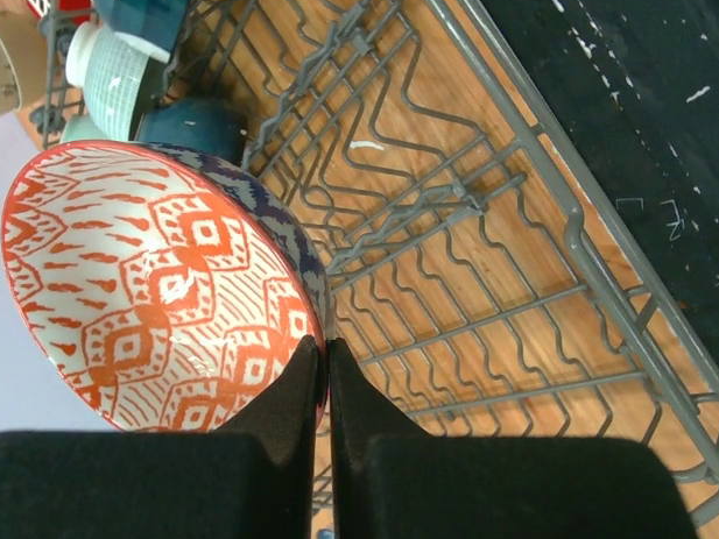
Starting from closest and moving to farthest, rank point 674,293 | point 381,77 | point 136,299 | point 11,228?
point 11,228 < point 136,299 < point 674,293 < point 381,77

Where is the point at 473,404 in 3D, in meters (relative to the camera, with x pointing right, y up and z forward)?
(0.085, -0.102, 0.383)

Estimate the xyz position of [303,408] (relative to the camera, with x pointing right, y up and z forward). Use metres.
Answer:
(-0.010, -0.024, 0.086)

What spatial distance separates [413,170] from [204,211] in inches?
7.51

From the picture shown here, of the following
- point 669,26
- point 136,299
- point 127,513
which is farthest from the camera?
point 669,26

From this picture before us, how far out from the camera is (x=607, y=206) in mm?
262

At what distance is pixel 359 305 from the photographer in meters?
0.430

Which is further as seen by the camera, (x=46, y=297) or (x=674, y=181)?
(x=674, y=181)

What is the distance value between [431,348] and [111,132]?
296mm

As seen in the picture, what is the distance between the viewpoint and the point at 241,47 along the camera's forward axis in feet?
1.238

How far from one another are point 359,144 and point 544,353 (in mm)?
184

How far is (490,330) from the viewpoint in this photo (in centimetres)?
35.0

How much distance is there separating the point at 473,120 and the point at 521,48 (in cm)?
4.5

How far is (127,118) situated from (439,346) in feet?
0.937

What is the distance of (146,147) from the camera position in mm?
125

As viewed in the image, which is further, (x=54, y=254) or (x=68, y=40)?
(x=68, y=40)

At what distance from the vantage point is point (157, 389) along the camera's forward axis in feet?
0.620

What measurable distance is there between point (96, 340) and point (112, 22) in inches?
7.76

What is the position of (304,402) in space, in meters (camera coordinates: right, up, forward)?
(-0.010, -0.024, 0.089)

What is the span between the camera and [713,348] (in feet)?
0.861

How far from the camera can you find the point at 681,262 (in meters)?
0.253

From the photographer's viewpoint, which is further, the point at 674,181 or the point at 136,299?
the point at 674,181

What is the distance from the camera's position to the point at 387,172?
0.328 meters
